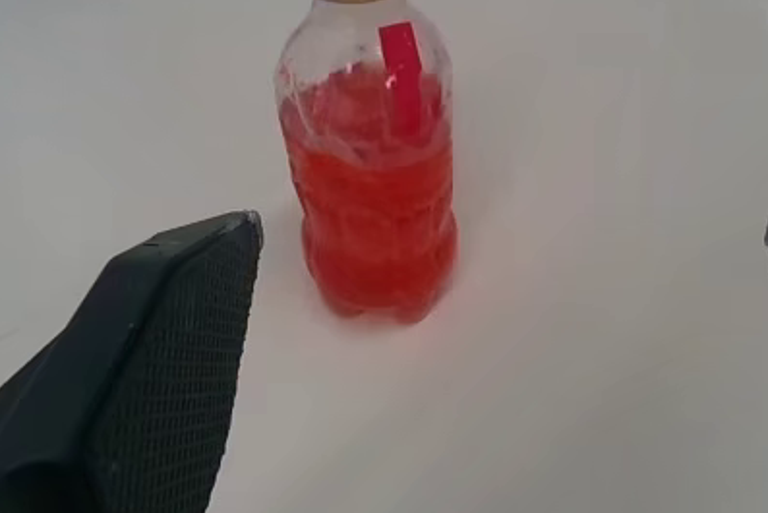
### What gripper opening do I need for the bright red-orange translucent liquid?
[1] 50 mm
[2] 75 mm
1

### What is the distance between the camera and the bottle seen at (x=364, y=70)?
[1] 25 mm
[2] 219 mm
[3] 52 mm
[4] 107 mm
2

